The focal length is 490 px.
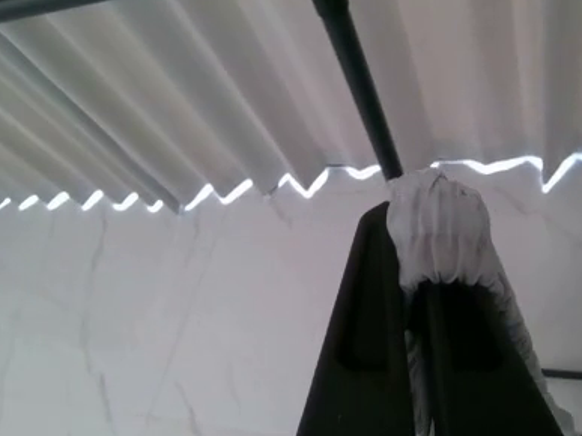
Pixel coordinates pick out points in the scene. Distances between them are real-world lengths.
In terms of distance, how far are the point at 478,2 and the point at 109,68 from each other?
1.008 meters

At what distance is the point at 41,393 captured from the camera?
171.5cm

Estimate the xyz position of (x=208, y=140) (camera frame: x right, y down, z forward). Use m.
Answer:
(-0.264, -0.254, 1.670)

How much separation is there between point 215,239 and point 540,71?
3.957ft

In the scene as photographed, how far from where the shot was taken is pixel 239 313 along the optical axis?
5.251ft

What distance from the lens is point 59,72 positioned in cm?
152.6

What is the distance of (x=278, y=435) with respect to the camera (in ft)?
4.315

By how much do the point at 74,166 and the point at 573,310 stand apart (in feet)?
5.892

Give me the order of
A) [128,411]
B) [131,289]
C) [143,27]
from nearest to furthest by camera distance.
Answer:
[143,27] → [128,411] → [131,289]

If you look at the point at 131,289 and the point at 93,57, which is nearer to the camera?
the point at 93,57

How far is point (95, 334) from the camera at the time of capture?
179.4 centimetres

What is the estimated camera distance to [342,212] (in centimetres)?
166.6

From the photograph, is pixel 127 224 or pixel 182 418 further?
pixel 127 224

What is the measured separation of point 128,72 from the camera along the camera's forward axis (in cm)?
145.5

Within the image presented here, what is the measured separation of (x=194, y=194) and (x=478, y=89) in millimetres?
1154

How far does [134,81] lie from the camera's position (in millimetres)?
1487

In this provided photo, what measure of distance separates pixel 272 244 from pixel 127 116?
61.7 cm

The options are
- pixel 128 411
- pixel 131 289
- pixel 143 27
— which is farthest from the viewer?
pixel 131 289

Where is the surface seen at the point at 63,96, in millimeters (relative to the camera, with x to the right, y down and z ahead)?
(-673, -363, 1580)

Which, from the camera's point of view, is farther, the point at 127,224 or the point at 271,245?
the point at 127,224

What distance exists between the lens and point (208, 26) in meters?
1.275

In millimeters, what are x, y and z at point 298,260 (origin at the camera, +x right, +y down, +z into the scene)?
(30, 141, 1625)

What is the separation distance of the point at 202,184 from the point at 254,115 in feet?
1.617
